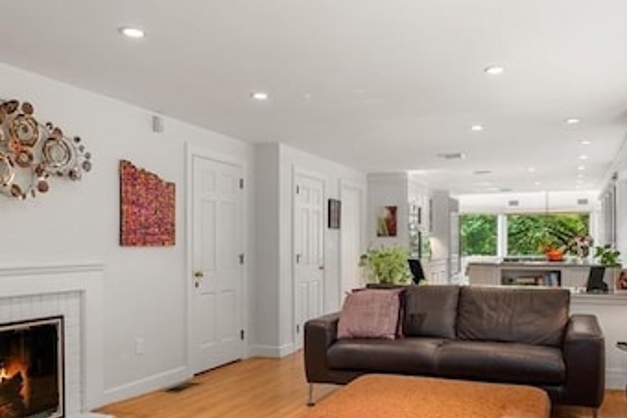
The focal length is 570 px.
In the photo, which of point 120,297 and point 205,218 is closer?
point 120,297

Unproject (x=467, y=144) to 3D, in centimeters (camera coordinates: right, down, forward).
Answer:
(169, -70, 610)

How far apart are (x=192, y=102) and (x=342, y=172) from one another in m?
3.39

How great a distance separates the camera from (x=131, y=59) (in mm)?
3453

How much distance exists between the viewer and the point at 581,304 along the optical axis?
4.30 meters

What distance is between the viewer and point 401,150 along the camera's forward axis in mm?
6393

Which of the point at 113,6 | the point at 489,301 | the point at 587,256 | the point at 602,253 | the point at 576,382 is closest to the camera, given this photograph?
the point at 113,6

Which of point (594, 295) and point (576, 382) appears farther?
point (594, 295)

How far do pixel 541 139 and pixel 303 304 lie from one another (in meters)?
3.11

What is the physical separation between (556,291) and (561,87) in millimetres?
1461

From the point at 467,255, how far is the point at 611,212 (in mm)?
4993

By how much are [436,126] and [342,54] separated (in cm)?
209

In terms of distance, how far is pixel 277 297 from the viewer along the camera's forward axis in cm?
580

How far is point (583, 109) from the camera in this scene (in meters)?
4.45

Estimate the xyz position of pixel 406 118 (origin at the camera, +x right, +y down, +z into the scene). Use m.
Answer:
(0.81, -0.76, 4.83)

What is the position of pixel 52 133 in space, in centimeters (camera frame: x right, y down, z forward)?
(-164, -47, 385)

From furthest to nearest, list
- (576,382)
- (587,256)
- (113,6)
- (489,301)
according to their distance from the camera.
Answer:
(587,256) → (489,301) → (576,382) → (113,6)

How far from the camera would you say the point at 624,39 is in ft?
9.52

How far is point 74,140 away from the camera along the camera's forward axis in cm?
401

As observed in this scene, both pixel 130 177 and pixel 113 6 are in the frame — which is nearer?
pixel 113 6

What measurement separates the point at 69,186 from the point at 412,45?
244cm

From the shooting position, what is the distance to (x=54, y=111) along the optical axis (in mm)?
3917

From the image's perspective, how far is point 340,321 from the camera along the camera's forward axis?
13.5 feet
